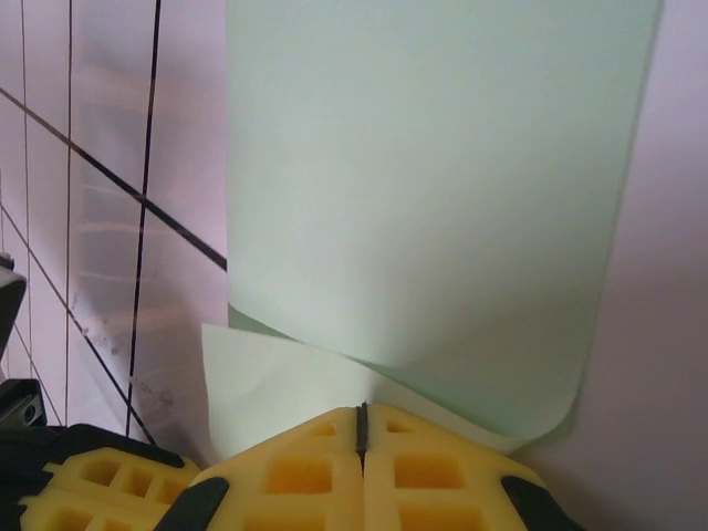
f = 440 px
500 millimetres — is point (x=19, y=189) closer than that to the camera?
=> yes
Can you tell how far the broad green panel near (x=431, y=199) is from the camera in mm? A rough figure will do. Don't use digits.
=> eighty-one millimetres
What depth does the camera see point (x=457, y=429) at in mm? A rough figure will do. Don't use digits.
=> eighty-two millimetres
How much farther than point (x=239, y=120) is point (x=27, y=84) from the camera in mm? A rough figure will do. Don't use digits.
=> one hundred sixty-one millimetres
